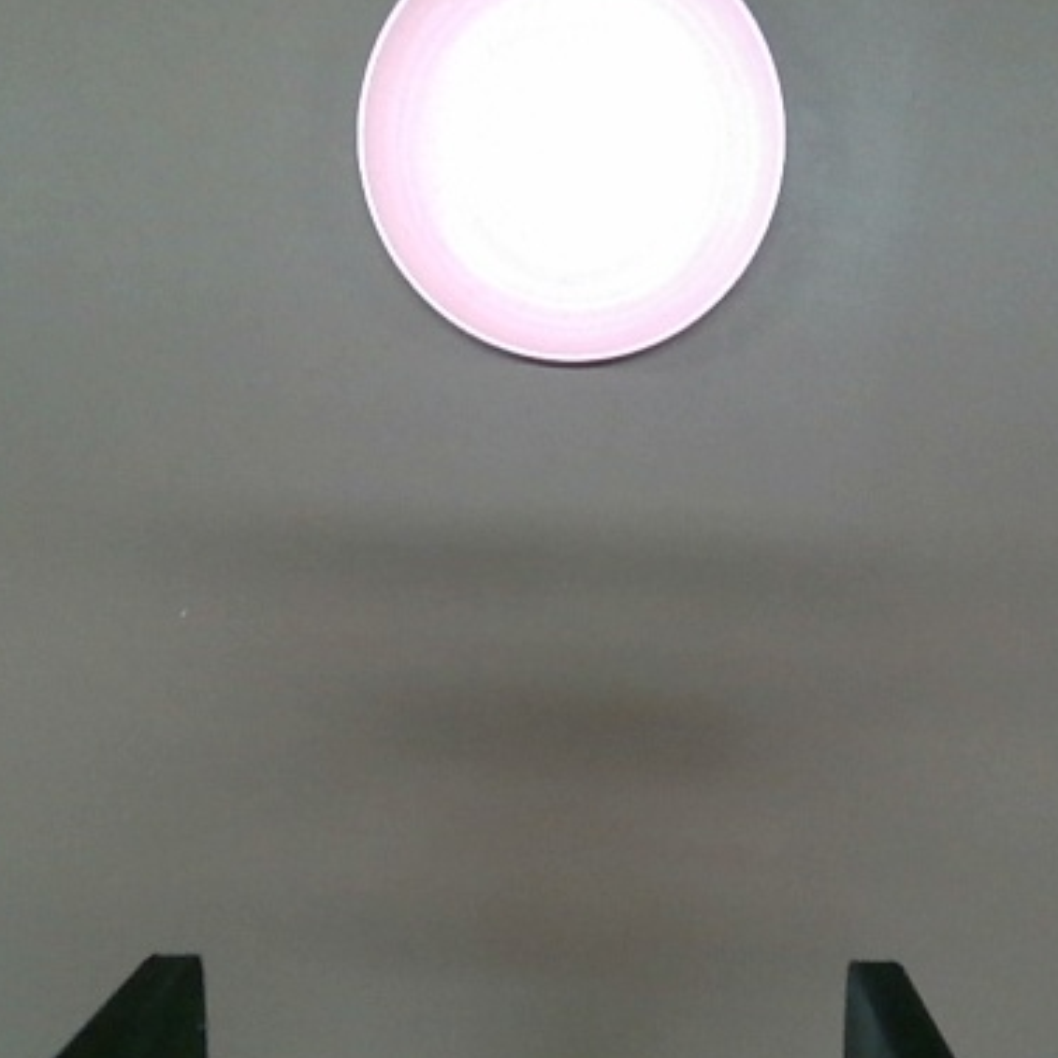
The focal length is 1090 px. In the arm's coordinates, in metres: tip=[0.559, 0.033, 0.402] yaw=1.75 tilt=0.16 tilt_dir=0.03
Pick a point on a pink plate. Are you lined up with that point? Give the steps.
Pink plate: at (571, 130)
Where the gripper would land: (596, 498)
Offset right in the image: about -0.010 m
Offset up in the image: about 0.177 m
Image right, in the arm's axes = (cos(yaw), sin(yaw)) = (cos(1.75), sin(1.75)) = (-0.178, 0.984)
Image up, in the arm's axes = (-sin(yaw), cos(yaw)) = (-0.984, -0.178)
Move = offset right * image right + offset up * image up = -0.010 * (-0.178, 0.984) + 0.177 * (-0.984, -0.178) = (-0.172, -0.041) m
New position = tip + move = (0.559, 0.033) + (-0.172, -0.041) = (0.387, -0.008) m
Distance to move = sqrt((-0.172)^2 + (-0.041)^2) = 0.177 m
Lined up (within 0.02 m)? 0.177 >= 0.02, so no
